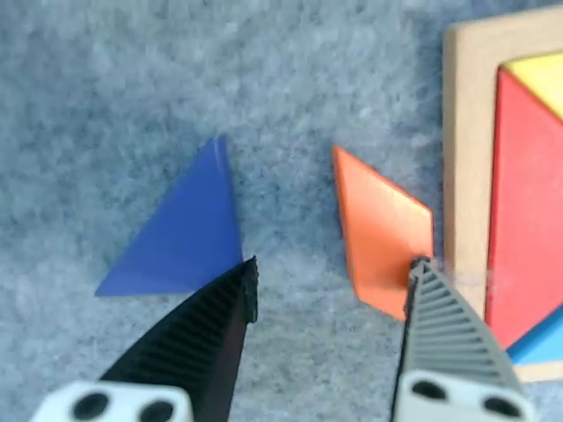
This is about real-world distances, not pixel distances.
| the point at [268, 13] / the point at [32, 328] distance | 5.0 inches. |
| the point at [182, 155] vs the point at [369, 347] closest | The point at [182, 155]. |
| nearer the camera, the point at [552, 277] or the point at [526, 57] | The point at [526, 57]. |
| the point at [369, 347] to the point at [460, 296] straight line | 2.0 inches. |
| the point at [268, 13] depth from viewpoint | 3.6 inches. |
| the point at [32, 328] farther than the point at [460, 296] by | 1.5 inches. |
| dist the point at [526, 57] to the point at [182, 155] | 3.4 inches. |
